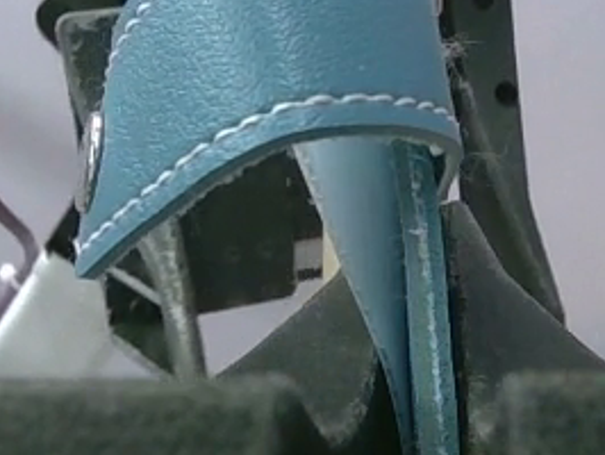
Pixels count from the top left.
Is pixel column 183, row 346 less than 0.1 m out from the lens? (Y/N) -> N.
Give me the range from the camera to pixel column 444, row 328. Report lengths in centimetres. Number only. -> 9.0
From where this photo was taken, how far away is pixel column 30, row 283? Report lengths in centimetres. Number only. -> 43.5
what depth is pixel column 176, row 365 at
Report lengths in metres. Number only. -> 0.238
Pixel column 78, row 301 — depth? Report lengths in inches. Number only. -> 17.1
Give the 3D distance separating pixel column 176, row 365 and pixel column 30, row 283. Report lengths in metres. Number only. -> 0.218
